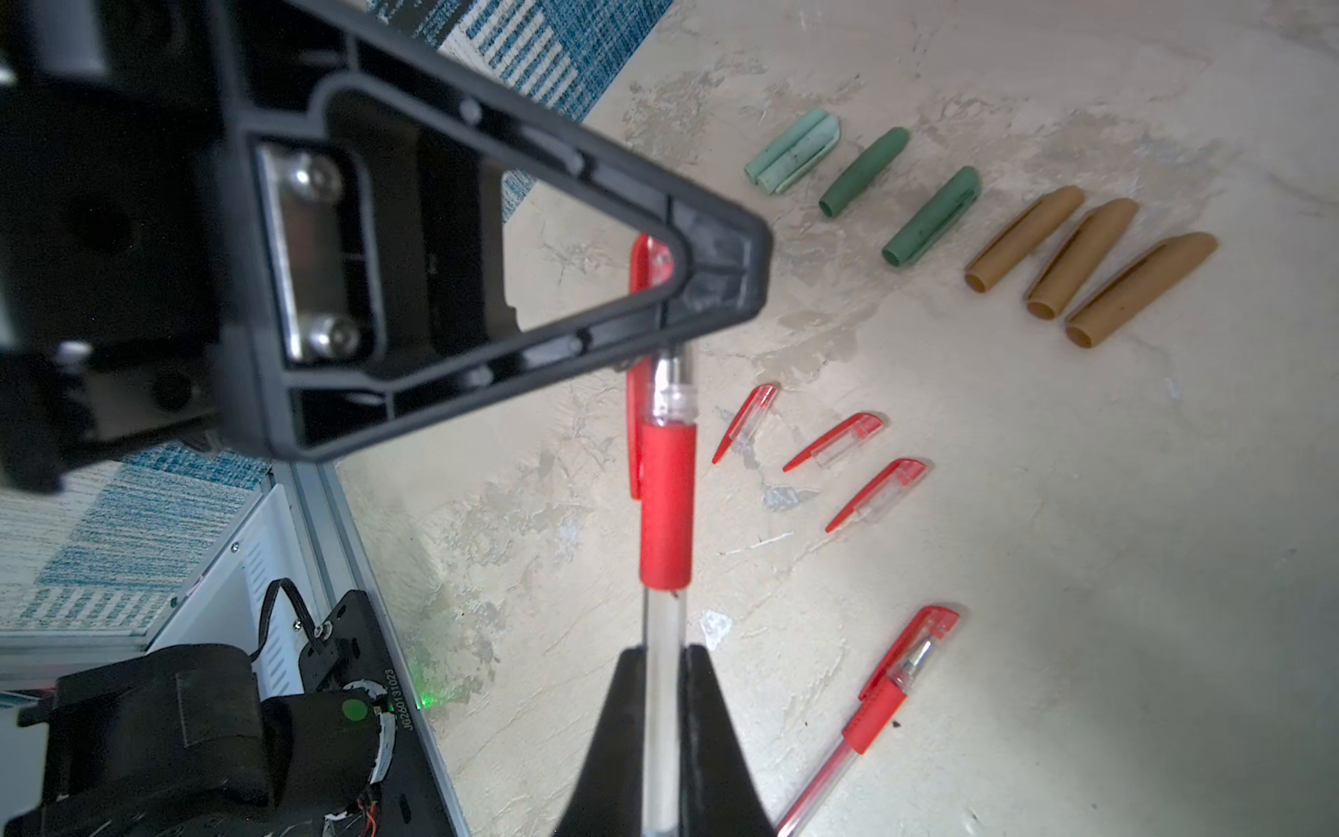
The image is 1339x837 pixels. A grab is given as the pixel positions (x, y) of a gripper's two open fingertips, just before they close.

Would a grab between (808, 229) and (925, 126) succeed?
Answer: Yes

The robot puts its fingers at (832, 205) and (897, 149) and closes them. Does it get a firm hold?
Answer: No

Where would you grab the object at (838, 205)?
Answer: [[840, 158], [891, 198]]

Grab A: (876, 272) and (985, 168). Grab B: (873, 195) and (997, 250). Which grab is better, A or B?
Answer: A

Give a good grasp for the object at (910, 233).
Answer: [[907, 209], [967, 241]]

